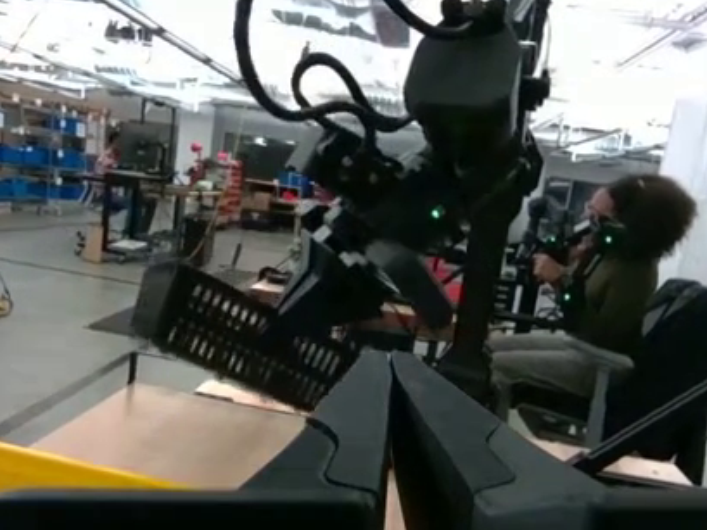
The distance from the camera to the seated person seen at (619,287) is 1896 mm.
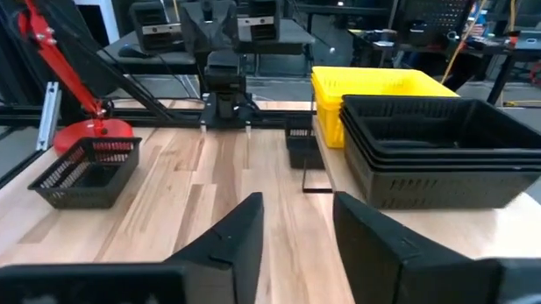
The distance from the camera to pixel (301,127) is 702 mm.
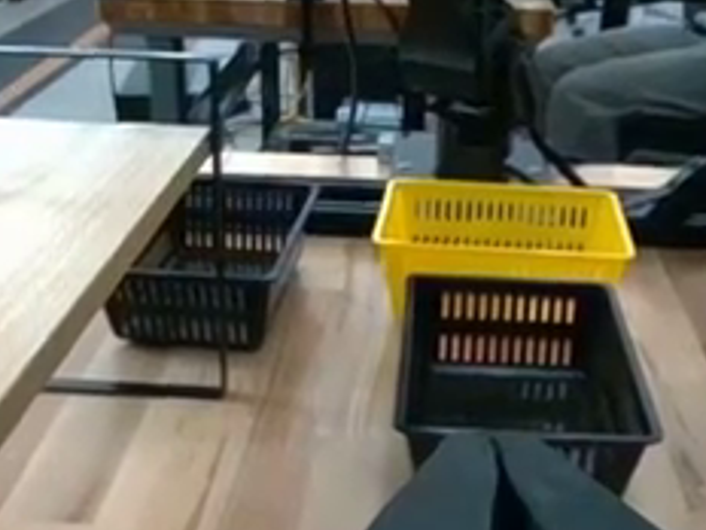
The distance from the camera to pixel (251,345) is 582 mm.
